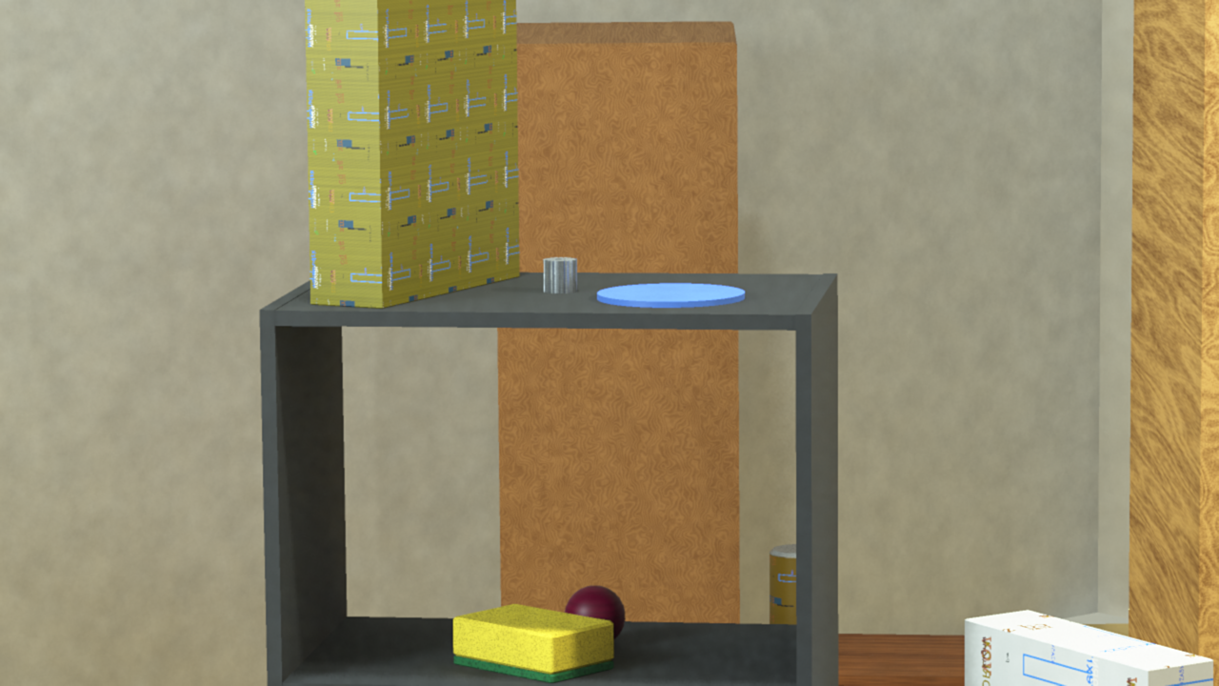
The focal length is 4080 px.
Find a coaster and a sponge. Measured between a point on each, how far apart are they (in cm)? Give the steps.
Coaster: pixel (670, 295), depth ≈ 274.1 cm
Sponge: pixel (533, 643), depth ≈ 274.5 cm
Gap across the image ≈ 25.1 cm
Depth gap = 274.5 − 274.1 = 0.4 cm
Distance = √(gap across the image² + depth gap²) = √(25.1² + 0.4²) = 25.1 cm
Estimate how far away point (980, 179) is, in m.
7.11
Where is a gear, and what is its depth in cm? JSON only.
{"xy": [560, 275], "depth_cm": 279.0}
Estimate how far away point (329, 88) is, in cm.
271.5
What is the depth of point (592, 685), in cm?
273.2
